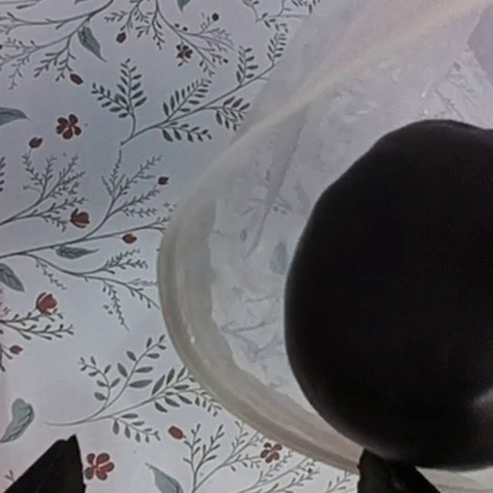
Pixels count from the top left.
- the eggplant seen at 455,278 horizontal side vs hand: Right.
